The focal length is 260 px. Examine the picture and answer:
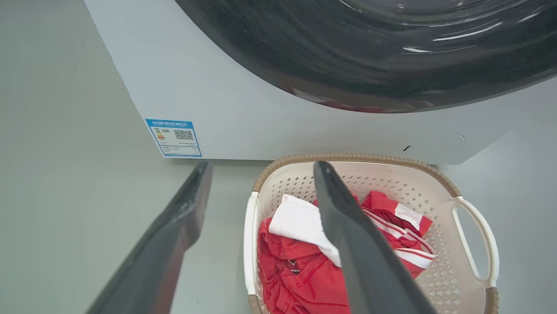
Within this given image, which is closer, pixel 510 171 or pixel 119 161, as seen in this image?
pixel 119 161

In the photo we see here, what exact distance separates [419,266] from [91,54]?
838 millimetres

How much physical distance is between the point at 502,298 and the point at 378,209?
0.330 metres

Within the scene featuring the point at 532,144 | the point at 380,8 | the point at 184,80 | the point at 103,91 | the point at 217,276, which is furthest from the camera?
the point at 532,144

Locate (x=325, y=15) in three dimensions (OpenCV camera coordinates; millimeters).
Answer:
(44, -134, 248)

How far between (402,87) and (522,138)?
0.692m

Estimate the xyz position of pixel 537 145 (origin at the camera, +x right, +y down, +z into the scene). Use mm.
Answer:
(721, -32, 736)

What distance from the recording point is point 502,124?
16.72 inches

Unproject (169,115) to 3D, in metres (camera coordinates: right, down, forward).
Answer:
(-0.167, -0.065, 0.389)

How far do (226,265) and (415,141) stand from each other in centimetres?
38.7

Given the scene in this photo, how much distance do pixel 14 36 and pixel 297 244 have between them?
2.911ft

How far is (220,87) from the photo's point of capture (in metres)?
0.339

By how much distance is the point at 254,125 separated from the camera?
0.412 m

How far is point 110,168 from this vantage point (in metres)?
0.486

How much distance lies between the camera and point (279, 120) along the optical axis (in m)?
0.402

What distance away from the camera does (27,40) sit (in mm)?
609

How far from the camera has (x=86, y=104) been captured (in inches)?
21.55

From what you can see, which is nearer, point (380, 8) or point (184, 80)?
point (380, 8)

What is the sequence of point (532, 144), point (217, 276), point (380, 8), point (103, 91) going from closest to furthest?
point (380, 8) < point (217, 276) < point (103, 91) < point (532, 144)

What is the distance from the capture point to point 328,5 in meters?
0.244

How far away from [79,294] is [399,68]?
0.545m

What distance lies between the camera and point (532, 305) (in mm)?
496

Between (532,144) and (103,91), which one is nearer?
(103,91)
